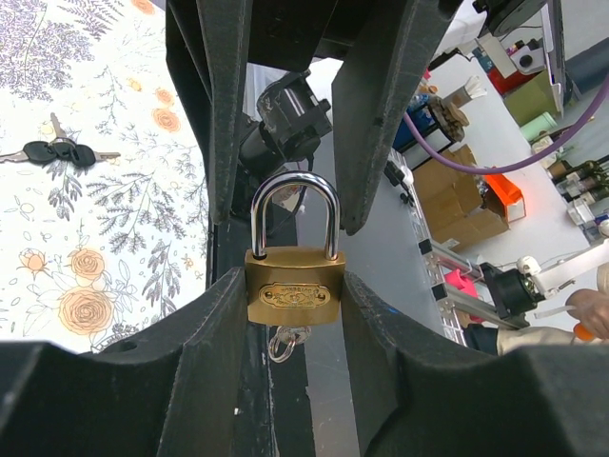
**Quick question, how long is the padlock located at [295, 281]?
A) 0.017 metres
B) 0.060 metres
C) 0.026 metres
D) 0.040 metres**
B

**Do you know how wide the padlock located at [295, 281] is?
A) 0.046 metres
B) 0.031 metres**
B

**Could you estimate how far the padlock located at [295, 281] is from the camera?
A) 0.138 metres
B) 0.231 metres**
A

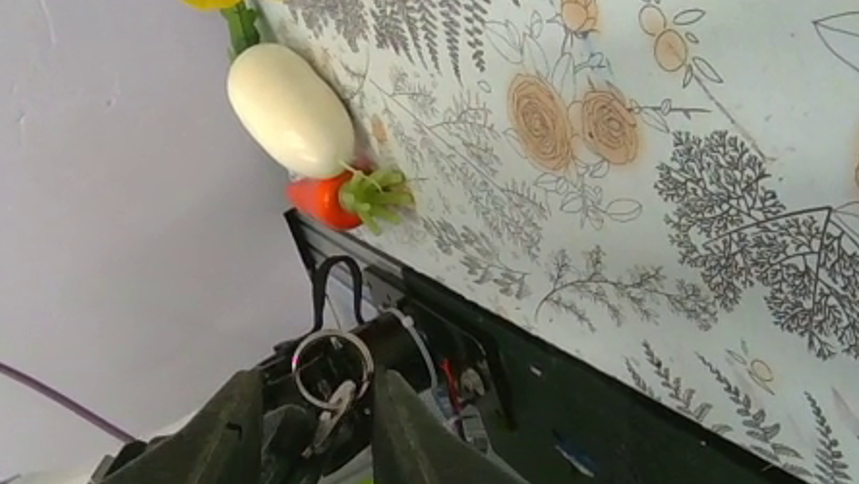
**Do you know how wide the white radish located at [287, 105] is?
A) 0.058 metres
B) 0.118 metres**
A

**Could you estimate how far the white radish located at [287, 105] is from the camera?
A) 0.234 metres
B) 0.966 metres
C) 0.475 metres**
C

